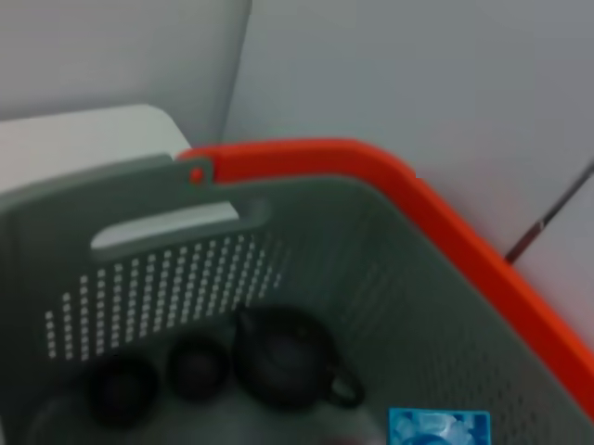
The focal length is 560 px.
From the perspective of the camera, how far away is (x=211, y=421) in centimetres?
40.1

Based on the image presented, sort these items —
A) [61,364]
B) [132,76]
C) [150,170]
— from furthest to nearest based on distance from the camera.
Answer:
[132,76]
[61,364]
[150,170]

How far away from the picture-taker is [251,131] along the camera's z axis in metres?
0.620

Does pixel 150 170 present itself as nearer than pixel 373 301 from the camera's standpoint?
Yes

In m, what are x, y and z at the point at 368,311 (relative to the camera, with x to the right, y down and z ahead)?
(0.048, 0.064, 0.410)

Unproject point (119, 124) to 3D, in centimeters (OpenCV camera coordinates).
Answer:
(-19.9, -10.8, 61.2)

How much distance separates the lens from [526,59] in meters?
0.310

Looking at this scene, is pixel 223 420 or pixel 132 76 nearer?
pixel 223 420

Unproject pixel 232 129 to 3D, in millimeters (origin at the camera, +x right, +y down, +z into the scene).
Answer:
(-83, -113, 666)

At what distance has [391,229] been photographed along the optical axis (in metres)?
0.373

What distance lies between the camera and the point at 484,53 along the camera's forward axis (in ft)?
1.094

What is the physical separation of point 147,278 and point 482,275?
205mm

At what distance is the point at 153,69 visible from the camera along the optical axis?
2.025ft

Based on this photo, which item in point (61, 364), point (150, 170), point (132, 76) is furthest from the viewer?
point (132, 76)

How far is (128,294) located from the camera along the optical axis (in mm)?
358

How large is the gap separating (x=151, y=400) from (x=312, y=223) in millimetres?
163

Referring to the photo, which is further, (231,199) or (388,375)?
(388,375)

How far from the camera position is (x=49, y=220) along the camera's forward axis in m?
0.276

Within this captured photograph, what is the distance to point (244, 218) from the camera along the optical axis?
1.224ft

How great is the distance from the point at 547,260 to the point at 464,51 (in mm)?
135

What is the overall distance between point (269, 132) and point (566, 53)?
1.110 feet

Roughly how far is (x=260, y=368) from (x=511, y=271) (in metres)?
0.187

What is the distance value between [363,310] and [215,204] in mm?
143
